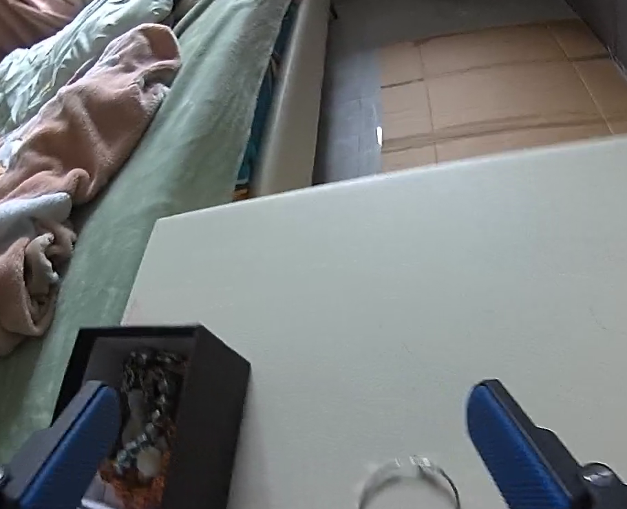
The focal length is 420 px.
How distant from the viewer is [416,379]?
21.6 cm

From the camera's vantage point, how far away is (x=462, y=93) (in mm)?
985

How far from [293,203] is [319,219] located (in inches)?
1.16

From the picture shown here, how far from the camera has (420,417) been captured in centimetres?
20.3

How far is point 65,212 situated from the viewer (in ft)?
1.380

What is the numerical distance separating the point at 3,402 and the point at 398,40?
1372 millimetres

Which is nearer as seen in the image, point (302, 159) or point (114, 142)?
point (114, 142)

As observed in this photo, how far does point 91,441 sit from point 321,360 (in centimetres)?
16.8

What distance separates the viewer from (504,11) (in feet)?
3.732

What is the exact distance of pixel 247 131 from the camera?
59.7 centimetres

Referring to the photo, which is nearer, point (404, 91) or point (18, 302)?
point (18, 302)

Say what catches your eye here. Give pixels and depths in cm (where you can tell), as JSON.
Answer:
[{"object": "ring", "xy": [410, 507]}, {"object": "box", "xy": [182, 433], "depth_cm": 18.7}]

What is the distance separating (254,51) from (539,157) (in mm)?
570

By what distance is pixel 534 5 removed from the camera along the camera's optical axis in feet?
3.611

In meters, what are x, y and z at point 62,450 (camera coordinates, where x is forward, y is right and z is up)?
(0.073, -0.054, -0.043)

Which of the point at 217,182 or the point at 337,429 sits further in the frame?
the point at 217,182

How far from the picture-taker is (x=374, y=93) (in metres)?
1.115

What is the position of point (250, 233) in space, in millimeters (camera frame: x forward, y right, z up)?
(324, -49, 16)
